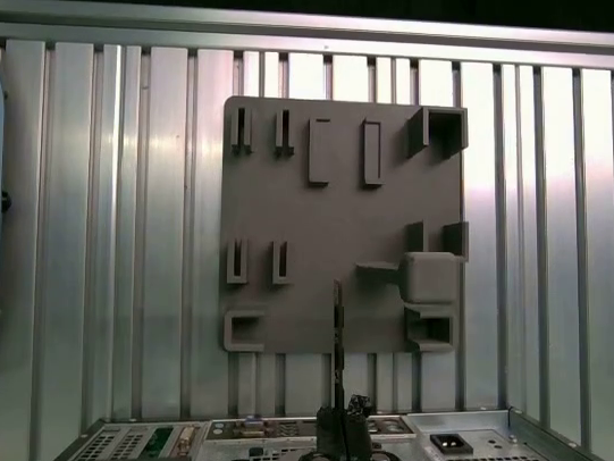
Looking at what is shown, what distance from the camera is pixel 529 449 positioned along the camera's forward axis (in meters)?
0.337

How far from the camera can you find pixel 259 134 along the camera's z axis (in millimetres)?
384

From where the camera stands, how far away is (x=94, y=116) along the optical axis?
381 mm

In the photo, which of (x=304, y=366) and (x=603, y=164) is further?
(x=603, y=164)

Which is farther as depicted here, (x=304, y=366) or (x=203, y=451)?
(x=304, y=366)

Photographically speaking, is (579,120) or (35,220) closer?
(35,220)

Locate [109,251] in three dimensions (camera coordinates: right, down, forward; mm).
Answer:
(-164, 18, 373)

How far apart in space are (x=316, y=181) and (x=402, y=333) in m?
0.150

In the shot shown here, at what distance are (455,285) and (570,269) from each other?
22.0 cm

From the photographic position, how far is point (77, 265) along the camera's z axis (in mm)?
370

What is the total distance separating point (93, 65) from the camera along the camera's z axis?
0.384 m

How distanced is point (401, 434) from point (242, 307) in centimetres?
15.8

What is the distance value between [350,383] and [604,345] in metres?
0.238

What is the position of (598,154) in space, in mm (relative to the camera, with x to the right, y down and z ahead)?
(274, -71, 415)

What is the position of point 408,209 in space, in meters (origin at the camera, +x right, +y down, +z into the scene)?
(0.088, -0.018, 0.391)

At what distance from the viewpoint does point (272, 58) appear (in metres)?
0.397

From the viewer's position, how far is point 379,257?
0.386 metres

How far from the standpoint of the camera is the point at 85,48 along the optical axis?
38.4cm

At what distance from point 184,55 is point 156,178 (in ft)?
0.363

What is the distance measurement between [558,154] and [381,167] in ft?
0.561

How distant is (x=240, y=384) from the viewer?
375 mm

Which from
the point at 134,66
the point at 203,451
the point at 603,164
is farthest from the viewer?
the point at 603,164

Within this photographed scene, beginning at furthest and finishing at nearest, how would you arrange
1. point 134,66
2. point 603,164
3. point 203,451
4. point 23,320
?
point 603,164, point 134,66, point 23,320, point 203,451
